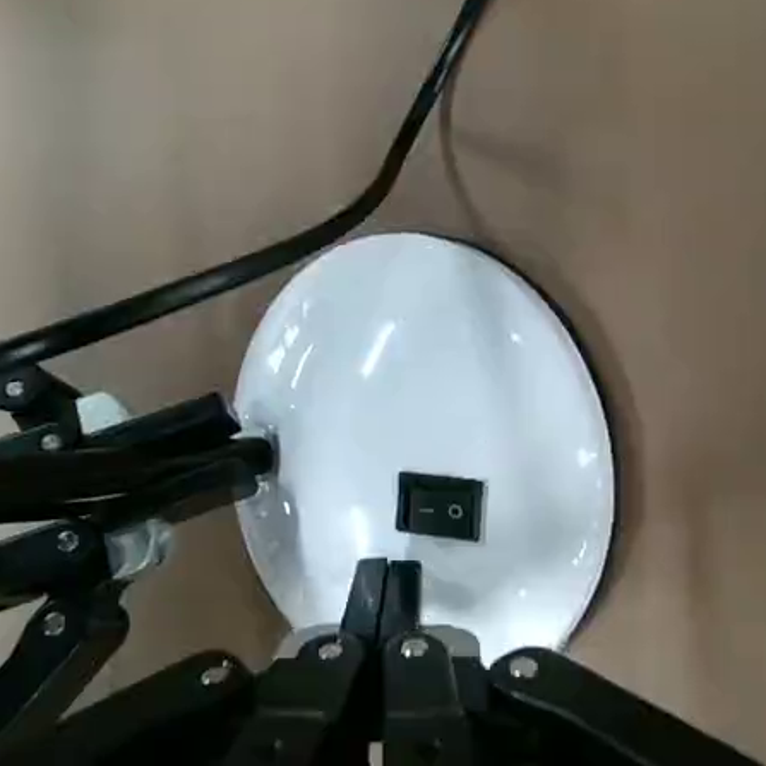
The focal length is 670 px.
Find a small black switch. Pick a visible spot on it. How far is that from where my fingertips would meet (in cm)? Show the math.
Where the fingertips would meet: pixel (394, 590), depth ≈ 15.6 cm
Small black switch: pixel (441, 506), depth ≈ 18.3 cm
Ahead = object depth - fingertip depth = 18.3 - 15.6 = 2.7 cm
Right of the fingertips ≈ 1.1 cm
Down from the fingertips ≈ -1.4 cm
Straight-line distance = √(ahead² + right² + down²) = √(2.7² + 1.1² + (-1.4)²) = 3.2 cm
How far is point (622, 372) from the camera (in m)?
0.17
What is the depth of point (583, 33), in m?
0.17
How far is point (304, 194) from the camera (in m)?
0.23
